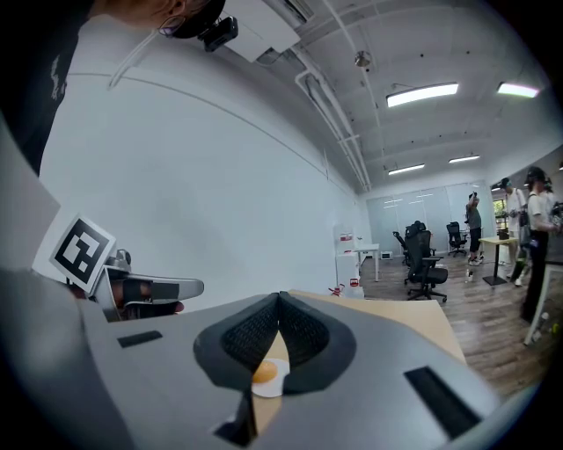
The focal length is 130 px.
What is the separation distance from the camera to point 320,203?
1.657 metres

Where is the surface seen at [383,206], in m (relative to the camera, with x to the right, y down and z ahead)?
(3.419, -0.648, 3.809)

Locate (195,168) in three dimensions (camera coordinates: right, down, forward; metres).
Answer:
(-0.429, -0.286, 0.567)

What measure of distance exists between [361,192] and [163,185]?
5.179 meters

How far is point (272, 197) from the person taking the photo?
97.8 centimetres

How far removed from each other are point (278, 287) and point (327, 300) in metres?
0.355

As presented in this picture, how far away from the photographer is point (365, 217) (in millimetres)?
4187

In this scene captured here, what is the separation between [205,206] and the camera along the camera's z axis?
23.56 inches

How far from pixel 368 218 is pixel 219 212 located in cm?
481.2

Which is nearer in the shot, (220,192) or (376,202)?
(220,192)

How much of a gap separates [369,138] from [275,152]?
335.2 cm

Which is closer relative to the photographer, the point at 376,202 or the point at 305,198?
the point at 305,198

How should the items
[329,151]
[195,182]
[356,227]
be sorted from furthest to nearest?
[356,227]
[329,151]
[195,182]

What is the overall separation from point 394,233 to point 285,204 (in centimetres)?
369.5

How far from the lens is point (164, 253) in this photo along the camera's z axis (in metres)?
0.437

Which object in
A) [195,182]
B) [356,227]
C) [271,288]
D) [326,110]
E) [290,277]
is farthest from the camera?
[356,227]

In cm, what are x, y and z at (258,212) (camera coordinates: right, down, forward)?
(-15.3, -8.6, 85.9)

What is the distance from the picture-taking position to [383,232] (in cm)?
382.3

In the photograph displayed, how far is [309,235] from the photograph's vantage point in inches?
52.30

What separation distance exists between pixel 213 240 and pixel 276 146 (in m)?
0.969

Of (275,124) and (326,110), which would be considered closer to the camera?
(275,124)

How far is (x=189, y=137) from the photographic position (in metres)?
0.535

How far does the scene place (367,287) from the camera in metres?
2.201
